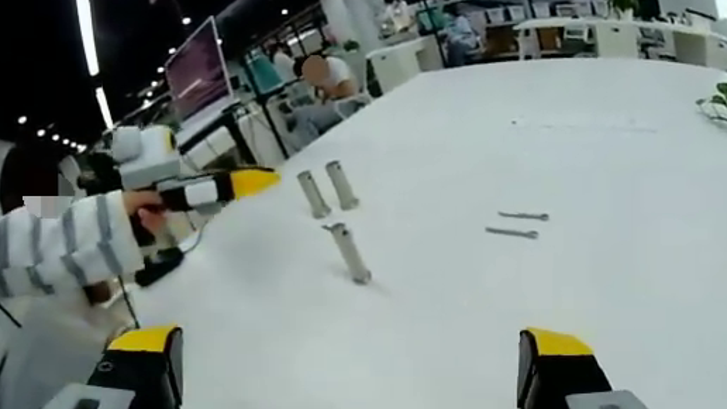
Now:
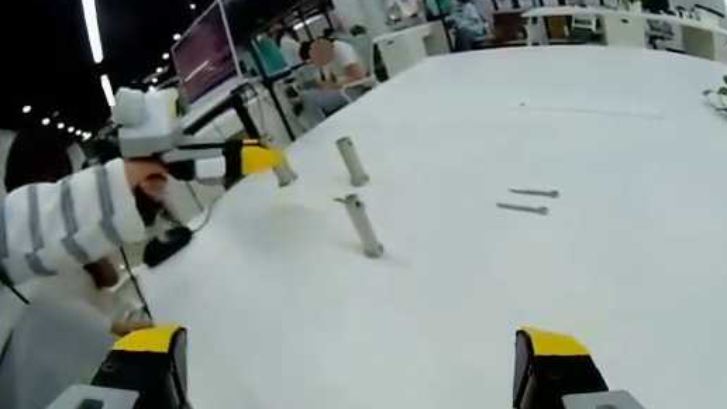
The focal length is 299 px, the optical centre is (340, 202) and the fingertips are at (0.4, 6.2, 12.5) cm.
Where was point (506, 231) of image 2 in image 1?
[496, 255]
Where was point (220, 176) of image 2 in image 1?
[212, 202]
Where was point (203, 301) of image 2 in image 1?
[195, 320]
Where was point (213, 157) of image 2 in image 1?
[204, 182]
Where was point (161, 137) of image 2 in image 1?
[156, 168]
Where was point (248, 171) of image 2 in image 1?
[239, 193]
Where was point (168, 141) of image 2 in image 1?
[162, 171]
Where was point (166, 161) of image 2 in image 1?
[160, 189]
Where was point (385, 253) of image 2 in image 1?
[373, 280]
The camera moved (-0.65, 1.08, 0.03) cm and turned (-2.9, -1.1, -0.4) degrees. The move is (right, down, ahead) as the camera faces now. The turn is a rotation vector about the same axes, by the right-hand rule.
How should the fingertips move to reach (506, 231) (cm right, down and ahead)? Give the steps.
In image 1: (496, 255)
Lens distortion: too large to triangulate
Depth by eye ≈ 23.0 cm
Right of the camera ≈ 14.4 cm
Down from the camera ≈ 2.5 cm
From the fingertips = (right, down, depth) − fingertips = (14.4, 2.5, 23.0) − (0.4, 6.2, 12.5) = (14.0, -3.7, 10.5) cm
Between the fingers? no
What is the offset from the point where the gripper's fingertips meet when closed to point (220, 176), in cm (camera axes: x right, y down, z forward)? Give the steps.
In image 1: (212, 202)
Lens distortion: too large to triangulate
Depth by eye ≈ 29.3 cm
Right of the camera ≈ -12.5 cm
Down from the camera ≈ -2.6 cm
From the fingertips = (right, down, depth) − fingertips = (-12.5, -2.6, 29.3) − (0.4, 6.2, 12.5) = (-12.9, -8.8, 16.8) cm
Between the fingers? no
